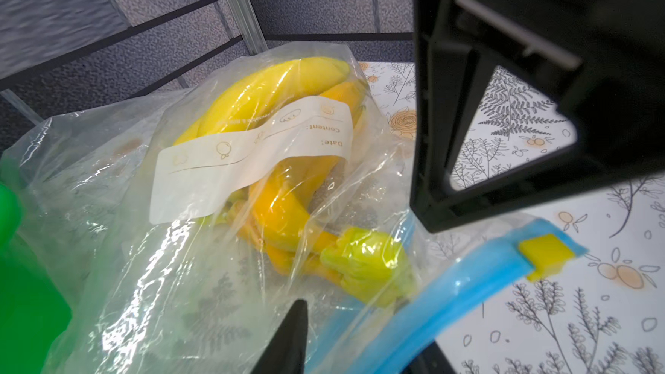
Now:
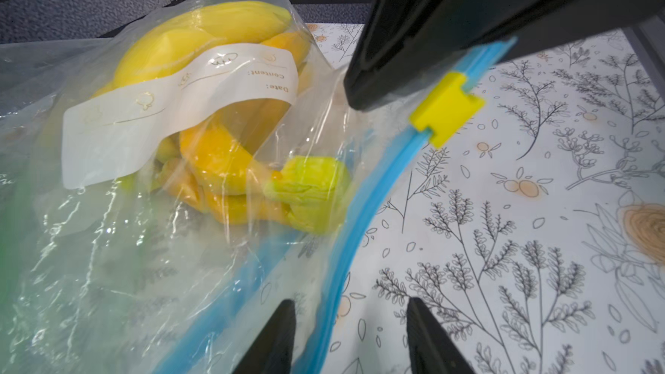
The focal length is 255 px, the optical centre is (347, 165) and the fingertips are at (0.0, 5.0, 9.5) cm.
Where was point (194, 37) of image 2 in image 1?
[267, 94]
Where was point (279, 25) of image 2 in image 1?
[339, 77]
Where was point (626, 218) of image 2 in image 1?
out of view
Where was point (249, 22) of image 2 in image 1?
[313, 76]
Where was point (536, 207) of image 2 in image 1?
[643, 303]
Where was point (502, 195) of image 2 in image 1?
[597, 281]
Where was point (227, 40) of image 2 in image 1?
[294, 96]
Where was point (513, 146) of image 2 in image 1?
[603, 219]
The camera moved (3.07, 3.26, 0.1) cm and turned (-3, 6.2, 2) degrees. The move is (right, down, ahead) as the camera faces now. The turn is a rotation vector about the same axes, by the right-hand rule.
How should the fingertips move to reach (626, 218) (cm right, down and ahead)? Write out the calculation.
In image 1: out of view, so can't triangulate
Estimated depth ≈ 14.6 cm
Right of the camera ≈ 16.1 cm
Down from the camera ≈ 2.9 cm
Offset = (right, down, depth) - fingertips = (16.1, 2.9, 14.6) - (0.0, 5.0, 9.5) = (16.1, -2.1, 5.1) cm
Between the fingers? no
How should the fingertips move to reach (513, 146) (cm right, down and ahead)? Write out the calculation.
In image 1: (603, 219)
Lens distortion: small, but non-square pixels can throw off triangulation
Estimated depth ≈ 19.1 cm
Right of the camera = (x - centre x) * depth / focal length = (513 - 347) * 19.1 / 255 = 12.4 cm
Down from the camera = (y - centre y) * depth / focal length = (146 - 165) * 19.1 / 255 = -1.4 cm
Offset = (right, down, depth) - fingertips = (12.4, -1.4, 19.1) - (0.0, 5.0, 9.5) = (12.4, -6.4, 9.6) cm
Between the fingers? no
